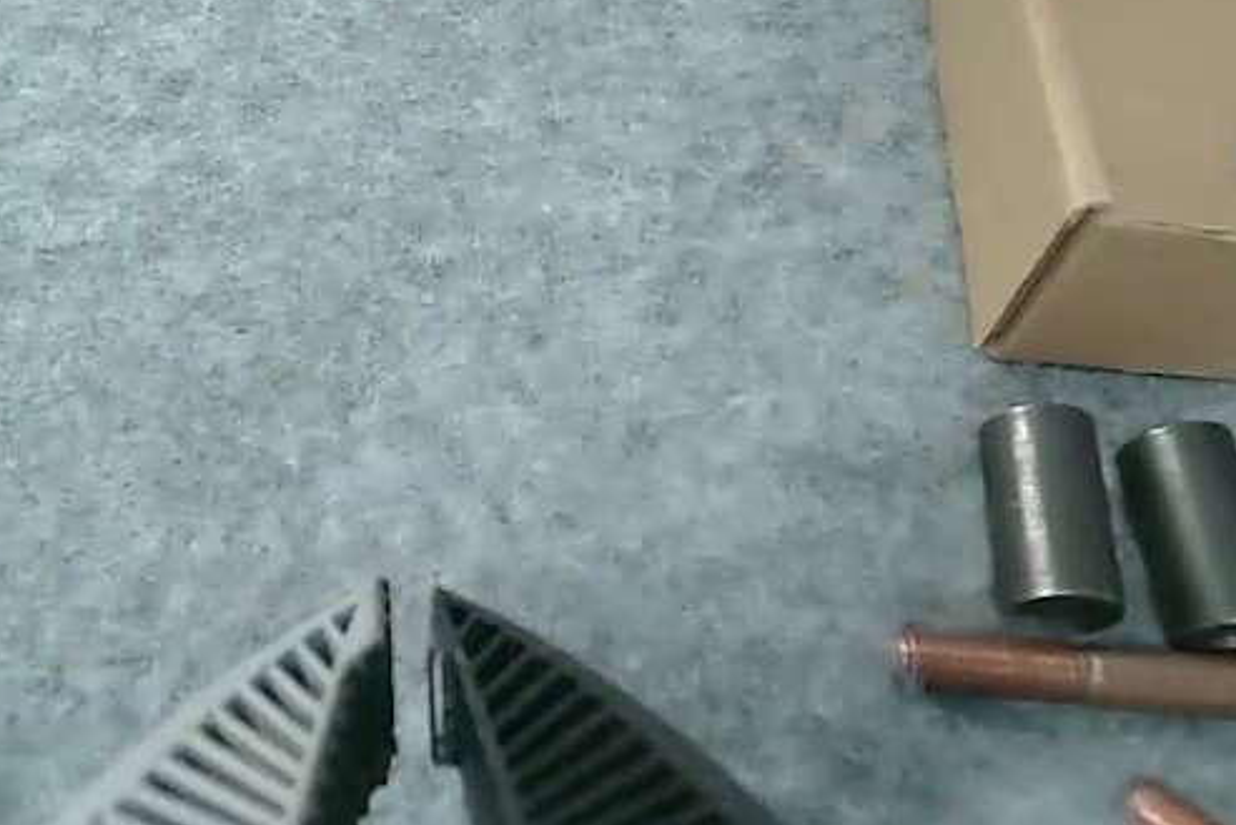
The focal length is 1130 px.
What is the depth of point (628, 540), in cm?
18.6
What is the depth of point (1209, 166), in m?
0.237
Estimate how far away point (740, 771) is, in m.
0.170
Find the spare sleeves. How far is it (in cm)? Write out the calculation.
Location: (1049, 512)
Edge pixels: (1039, 405), (1060, 622)
Span in pixels = sqrt((1060 - 1039)**2 + (622 - 405)**2) = 218 px
Actual span ~ 3.4 cm
Distance = focal length * actual span / span in pixels = 1130 * 3.4 / 218 = 17.6 cm
